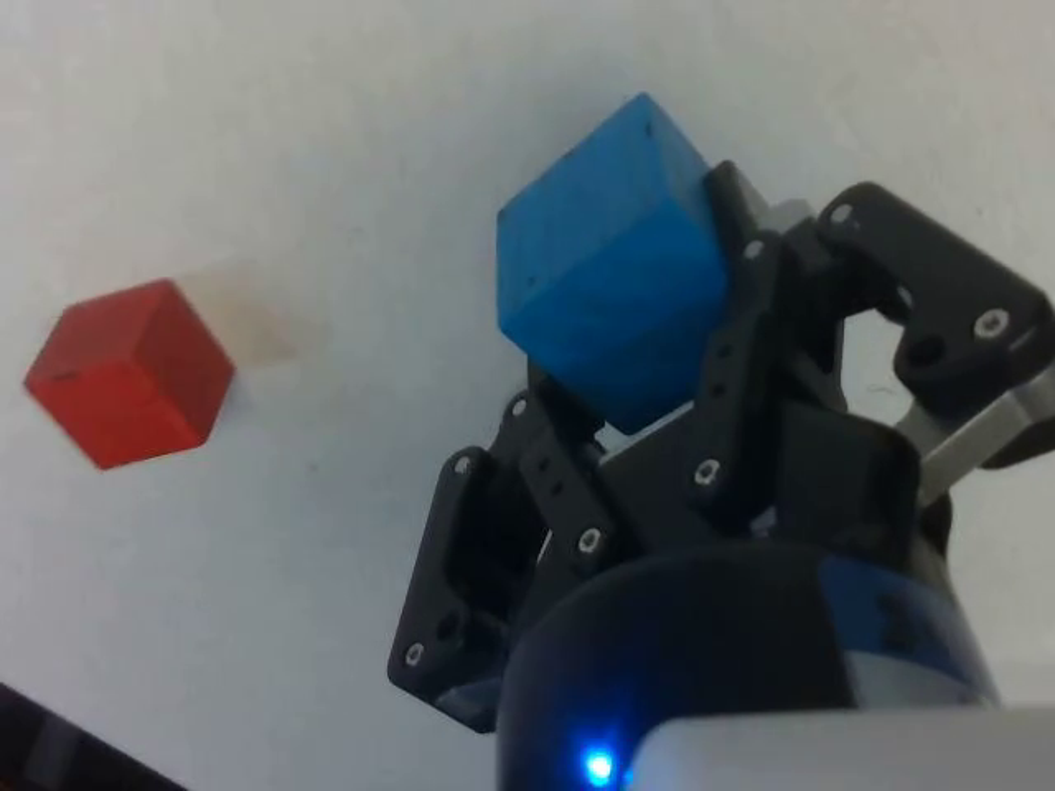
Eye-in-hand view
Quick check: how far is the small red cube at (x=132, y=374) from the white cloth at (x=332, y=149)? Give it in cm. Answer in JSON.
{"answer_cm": 11.1}
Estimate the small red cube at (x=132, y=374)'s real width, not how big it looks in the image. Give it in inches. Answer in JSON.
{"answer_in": 2.7}
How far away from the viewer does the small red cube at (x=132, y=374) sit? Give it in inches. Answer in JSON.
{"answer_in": 14.6}
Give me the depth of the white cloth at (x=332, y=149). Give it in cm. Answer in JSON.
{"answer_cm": 36.2}
